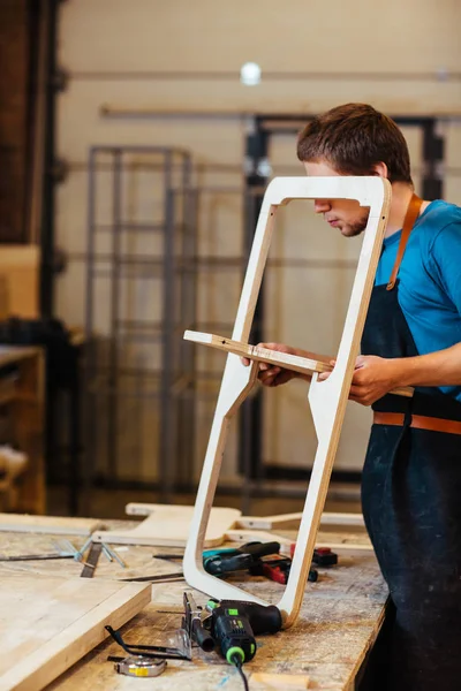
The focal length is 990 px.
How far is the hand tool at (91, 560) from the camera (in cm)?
226.8
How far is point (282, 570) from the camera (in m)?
2.184
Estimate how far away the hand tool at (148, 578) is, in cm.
214.3
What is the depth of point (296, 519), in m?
2.657
